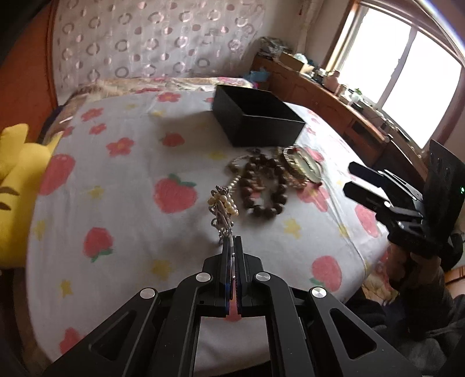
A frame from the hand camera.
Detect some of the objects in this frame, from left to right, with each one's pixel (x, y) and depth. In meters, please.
black box: [248, 117], 0.222 m
brown wooden bead bracelet: [250, 181], 0.214 m
cardboard box: [288, 60], 1.409 m
wooden cabinet: [366, 140], 1.017 m

